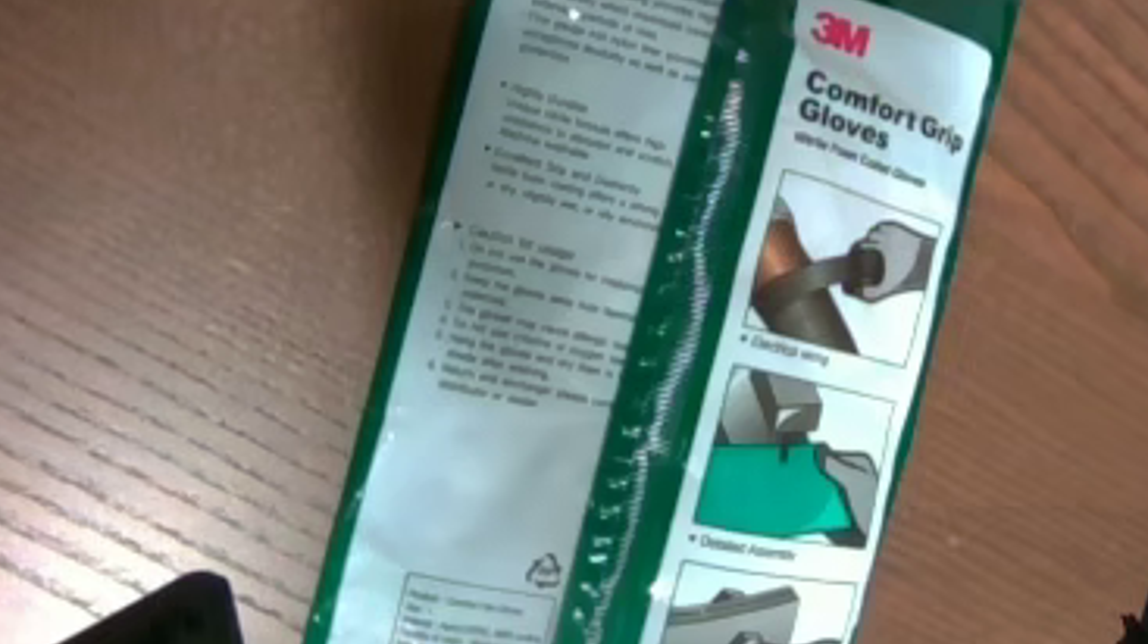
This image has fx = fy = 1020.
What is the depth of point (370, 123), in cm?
23.1
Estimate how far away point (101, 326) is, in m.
0.216
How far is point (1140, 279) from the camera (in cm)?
29.8
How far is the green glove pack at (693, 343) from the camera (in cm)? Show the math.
True size: about 13.1 cm
Edge pixels: (405, 270), (914, 400)
Size in pixels = sqrt((914 - 405)^2 + (400 - 270)^2) = 525 px
Depth = focal length * true size / size in pixels = 1020 * 13.1 / 525 = 25.5 cm
